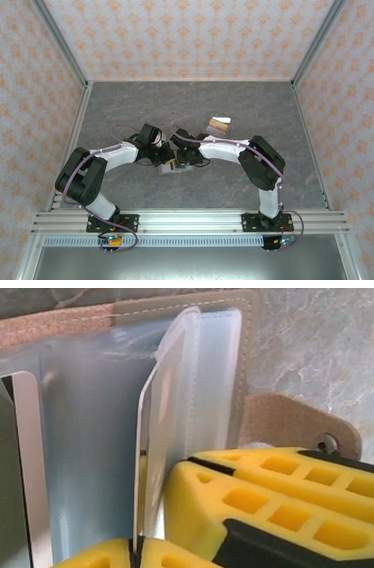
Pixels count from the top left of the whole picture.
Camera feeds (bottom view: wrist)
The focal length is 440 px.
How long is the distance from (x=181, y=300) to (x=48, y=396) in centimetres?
4.7

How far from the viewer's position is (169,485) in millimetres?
137

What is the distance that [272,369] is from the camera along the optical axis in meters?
0.177

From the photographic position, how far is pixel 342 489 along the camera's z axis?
126 millimetres

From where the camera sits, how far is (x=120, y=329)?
0.362 feet

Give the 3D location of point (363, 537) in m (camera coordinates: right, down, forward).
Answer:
(0.039, 0.024, 0.106)

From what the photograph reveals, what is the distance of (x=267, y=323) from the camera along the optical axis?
0.531ft

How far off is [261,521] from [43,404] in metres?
0.059

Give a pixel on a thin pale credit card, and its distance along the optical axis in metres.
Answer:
(157, 410), 0.122 metres

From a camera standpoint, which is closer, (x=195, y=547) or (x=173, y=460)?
(x=195, y=547)

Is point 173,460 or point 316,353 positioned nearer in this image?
point 173,460

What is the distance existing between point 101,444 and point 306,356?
11.2 centimetres

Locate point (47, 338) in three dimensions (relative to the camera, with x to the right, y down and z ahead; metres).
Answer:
(-0.031, -0.020, 0.095)

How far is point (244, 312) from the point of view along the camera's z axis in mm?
147

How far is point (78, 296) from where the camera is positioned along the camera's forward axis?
0.098 m

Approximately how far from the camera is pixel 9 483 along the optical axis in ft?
0.333

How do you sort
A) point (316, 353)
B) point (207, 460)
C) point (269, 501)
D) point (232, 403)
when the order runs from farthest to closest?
point (316, 353) → point (232, 403) → point (207, 460) → point (269, 501)

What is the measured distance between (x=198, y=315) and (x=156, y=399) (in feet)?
0.099
